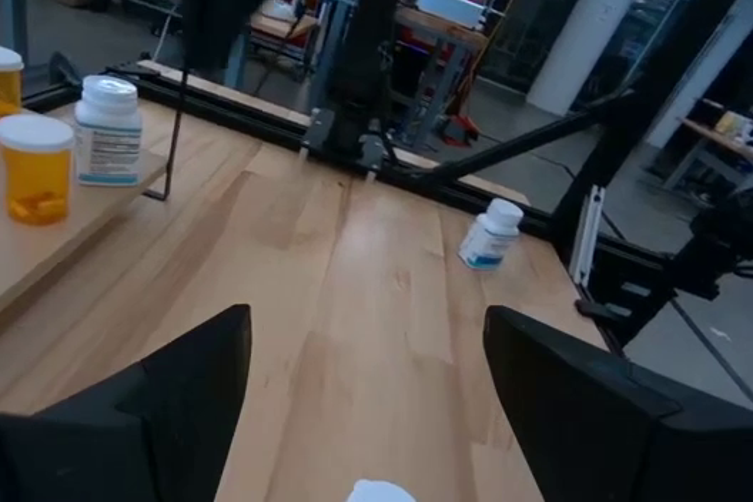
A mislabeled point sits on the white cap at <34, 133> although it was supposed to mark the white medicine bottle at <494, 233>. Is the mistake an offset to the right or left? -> Left
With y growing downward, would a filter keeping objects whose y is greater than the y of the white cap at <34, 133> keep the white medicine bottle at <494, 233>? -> Yes
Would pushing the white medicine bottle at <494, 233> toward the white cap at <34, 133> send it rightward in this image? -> No
